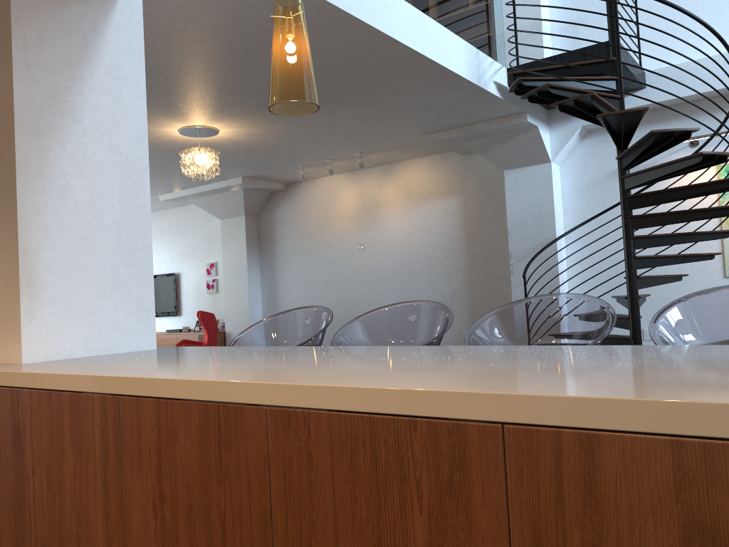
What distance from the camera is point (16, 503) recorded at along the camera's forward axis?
2.07 m

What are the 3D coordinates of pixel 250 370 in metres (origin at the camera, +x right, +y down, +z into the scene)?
(-0.30, 0.26, 1.68)

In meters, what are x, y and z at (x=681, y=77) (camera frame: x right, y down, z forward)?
(3.36, -2.07, 6.69)

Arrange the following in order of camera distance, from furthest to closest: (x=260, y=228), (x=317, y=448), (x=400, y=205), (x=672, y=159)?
1. (x=260, y=228)
2. (x=400, y=205)
3. (x=672, y=159)
4. (x=317, y=448)

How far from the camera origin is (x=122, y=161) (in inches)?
111

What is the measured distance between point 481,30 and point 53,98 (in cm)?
470

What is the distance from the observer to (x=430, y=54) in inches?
206

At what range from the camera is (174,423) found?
1.59 metres

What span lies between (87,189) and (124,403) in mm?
1286

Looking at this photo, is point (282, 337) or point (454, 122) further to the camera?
point (454, 122)

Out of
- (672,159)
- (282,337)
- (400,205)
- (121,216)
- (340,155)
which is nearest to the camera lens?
(121,216)

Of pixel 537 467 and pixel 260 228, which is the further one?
pixel 260 228

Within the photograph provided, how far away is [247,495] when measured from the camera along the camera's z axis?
1.44 metres

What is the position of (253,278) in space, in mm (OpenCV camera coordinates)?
(-1867, 89, 10578)

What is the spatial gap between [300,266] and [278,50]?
8447 millimetres

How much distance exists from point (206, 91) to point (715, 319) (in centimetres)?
480

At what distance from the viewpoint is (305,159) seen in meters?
8.61

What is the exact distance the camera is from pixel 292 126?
6.99m

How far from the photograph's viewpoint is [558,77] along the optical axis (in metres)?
5.32

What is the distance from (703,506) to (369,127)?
6636 mm

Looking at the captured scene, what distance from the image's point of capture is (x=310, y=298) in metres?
10.1

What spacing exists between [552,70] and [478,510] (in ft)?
18.8

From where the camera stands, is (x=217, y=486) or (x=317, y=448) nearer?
(x=317, y=448)
